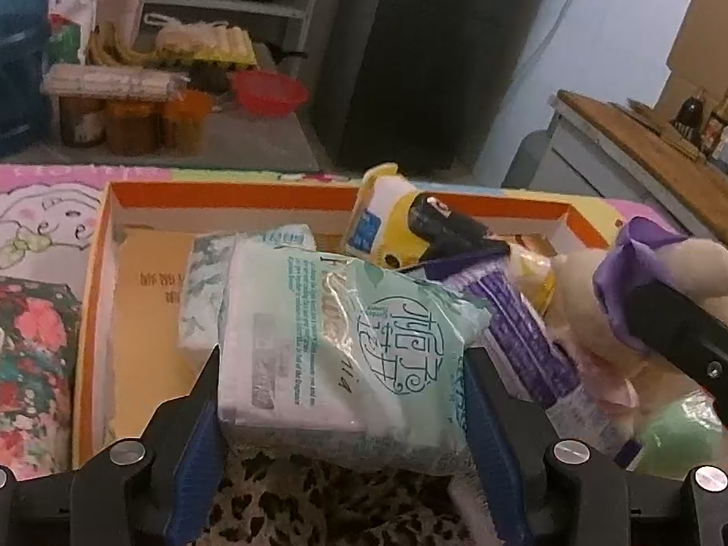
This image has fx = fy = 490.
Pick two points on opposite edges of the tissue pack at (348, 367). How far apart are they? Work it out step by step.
True size ≈ 4.9 cm
Endpoints: (334, 464), (365, 262)
Size in the image = √((365 − 334)² + (464 − 262)²) = 204 px
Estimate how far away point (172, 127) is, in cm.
81.8
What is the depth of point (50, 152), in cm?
75.1
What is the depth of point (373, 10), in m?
1.655
